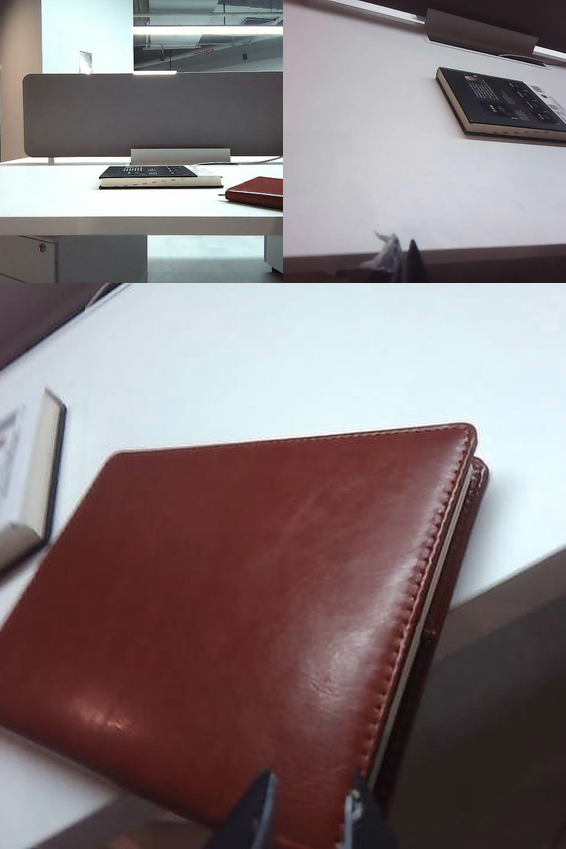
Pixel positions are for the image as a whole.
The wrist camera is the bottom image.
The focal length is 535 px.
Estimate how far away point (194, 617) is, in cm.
20.0
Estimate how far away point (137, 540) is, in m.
0.248
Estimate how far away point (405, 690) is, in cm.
16.2
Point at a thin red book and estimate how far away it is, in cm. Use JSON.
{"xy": [246, 625], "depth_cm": 18.5}
